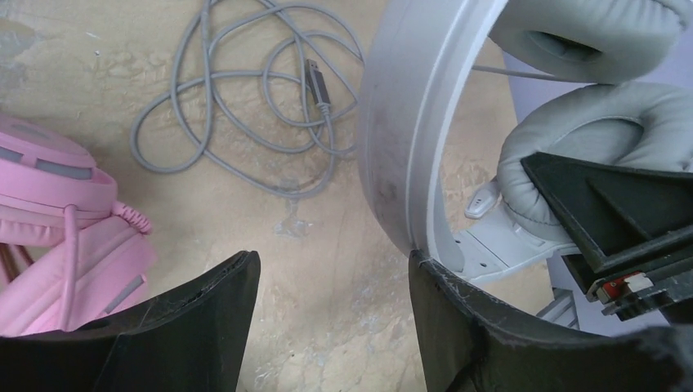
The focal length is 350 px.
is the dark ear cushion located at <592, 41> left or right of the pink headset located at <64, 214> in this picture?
right

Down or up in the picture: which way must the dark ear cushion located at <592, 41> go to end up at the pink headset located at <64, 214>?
down

